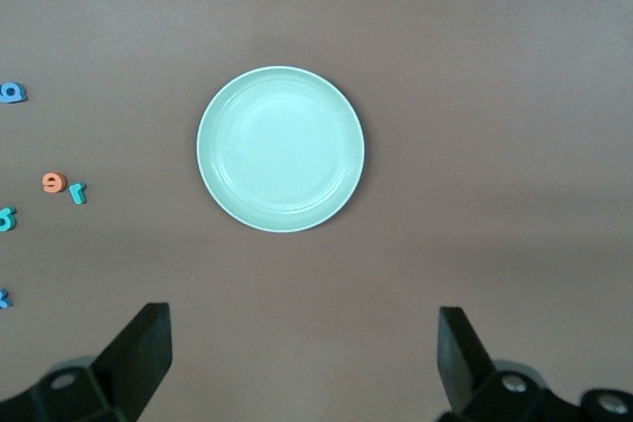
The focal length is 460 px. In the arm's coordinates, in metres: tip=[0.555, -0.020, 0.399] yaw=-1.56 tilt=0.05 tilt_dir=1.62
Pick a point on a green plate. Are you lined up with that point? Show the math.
Green plate: at (279, 136)
Where the gripper would land: (341, 161)
Gap right in the picture ≈ -0.075 m
Gap up in the picture ≈ 0.031 m
Picture right, in the arm's axes = (cos(yaw), sin(yaw)) = (cos(-1.56), sin(-1.56)) = (0.011, -1.000)
Picture up, in the arm's axes = (-sin(yaw), cos(yaw)) = (1.000, 0.011)
Move = gap right × picture right + gap up × picture up = -0.075 × (0.011, -1.000) + 0.031 × (1.000, 0.011) = (0.030, 0.075) m
Goal = tip + move = (0.555, -0.020) + (0.030, 0.075) = (0.585, 0.055) m
Distance to move = √(0.030² + 0.075²) = 0.081 m
Lined up (within 0.02 m)? 0.081 ≥ 0.02, so no
